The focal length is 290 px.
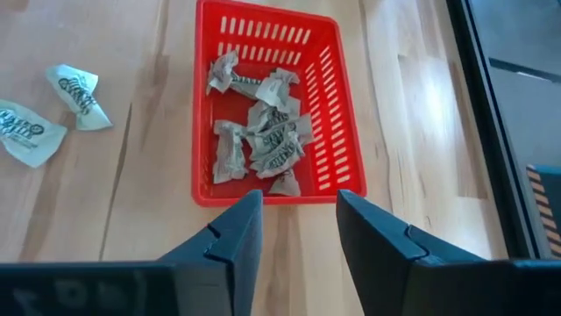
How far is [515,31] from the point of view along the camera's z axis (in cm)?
207.8

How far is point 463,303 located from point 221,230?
5.2 cm

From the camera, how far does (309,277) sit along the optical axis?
219 millimetres

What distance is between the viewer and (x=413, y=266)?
0.057 m

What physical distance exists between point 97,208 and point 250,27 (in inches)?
6.90

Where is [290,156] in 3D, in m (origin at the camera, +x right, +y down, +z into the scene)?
(0.008, 0.000, 0.211)

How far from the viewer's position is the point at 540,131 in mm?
1771

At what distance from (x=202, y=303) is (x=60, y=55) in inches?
10.00

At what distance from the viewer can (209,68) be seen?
0.240m

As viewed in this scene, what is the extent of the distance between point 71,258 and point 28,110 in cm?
10.6

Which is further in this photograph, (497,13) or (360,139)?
(497,13)

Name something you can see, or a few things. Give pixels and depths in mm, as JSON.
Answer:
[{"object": "red basket", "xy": [333, 96], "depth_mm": 230}]

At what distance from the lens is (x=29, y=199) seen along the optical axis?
0.603ft

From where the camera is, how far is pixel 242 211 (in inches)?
3.40

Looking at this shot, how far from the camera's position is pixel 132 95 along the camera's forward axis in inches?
8.86

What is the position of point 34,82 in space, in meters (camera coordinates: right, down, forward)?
(-0.179, -0.054, 0.207)

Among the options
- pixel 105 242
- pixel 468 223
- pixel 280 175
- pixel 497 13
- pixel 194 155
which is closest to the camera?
pixel 194 155

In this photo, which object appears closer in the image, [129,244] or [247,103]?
[129,244]
